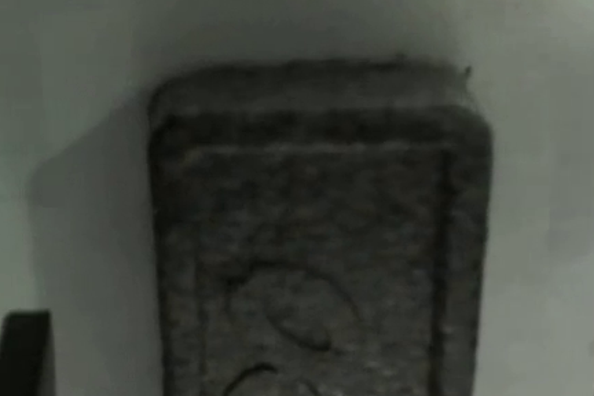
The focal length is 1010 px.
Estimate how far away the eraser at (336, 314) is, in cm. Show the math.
Physical size ≈ 5.2 cm
Edge pixels: (159, 323), (478, 308)
Apparent size = √((478 - 159)² + (323 - 308)²) = 319 px
Distance = focal length · physical size / apparent size = 1010 · 5.2 / 319 = 16.5 cm
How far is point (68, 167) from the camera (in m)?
0.185
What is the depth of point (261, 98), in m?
0.157
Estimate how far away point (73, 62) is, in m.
0.178
